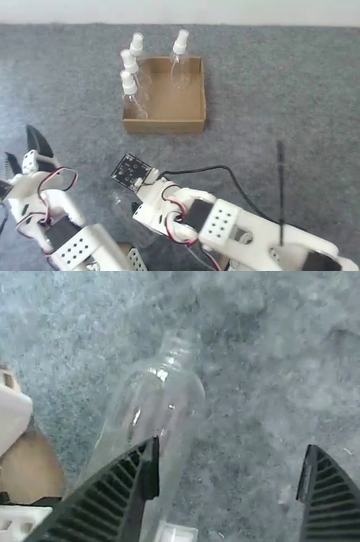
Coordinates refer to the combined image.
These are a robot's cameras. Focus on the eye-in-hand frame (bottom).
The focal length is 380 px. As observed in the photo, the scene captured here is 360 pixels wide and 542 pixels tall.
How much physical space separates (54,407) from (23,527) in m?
0.064

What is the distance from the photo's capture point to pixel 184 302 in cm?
21.9

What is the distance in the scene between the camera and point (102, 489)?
0.109 meters

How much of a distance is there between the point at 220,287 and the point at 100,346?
0.255 feet

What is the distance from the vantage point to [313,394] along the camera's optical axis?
199 mm

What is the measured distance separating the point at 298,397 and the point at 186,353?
0.066 m

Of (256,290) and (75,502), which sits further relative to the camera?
(256,290)

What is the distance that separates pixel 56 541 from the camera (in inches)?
3.50

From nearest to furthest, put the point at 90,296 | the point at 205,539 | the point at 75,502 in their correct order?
the point at 75,502 → the point at 205,539 → the point at 90,296

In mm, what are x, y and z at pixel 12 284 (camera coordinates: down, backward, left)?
(-74, -231, 100)

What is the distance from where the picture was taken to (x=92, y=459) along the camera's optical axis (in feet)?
0.657

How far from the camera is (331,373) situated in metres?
0.201

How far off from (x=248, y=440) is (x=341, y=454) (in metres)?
0.047

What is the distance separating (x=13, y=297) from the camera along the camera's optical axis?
0.750 ft

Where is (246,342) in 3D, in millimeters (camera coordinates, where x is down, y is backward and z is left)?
(-36, -209, -37)

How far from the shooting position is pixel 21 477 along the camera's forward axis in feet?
0.658

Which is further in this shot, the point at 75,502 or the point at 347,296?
the point at 347,296
